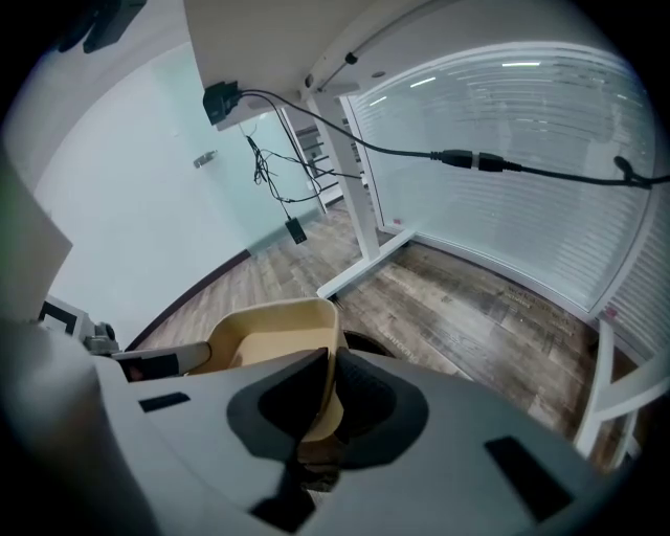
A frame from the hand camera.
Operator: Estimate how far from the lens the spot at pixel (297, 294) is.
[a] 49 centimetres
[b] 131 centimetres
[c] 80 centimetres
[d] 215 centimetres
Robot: c
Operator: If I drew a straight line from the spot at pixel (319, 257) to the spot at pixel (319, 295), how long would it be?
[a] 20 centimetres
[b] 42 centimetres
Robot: b
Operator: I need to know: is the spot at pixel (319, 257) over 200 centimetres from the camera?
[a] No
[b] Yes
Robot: a
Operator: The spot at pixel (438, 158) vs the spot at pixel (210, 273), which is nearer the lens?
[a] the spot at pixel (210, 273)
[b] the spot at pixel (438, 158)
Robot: b
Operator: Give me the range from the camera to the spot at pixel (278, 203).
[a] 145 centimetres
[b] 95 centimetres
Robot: a
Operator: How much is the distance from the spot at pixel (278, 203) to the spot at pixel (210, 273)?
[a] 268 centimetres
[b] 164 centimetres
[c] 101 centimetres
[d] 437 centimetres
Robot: c
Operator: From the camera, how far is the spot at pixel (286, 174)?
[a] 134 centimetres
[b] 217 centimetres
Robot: a
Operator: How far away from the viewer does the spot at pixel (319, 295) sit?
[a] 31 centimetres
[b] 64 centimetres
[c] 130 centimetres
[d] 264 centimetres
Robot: b
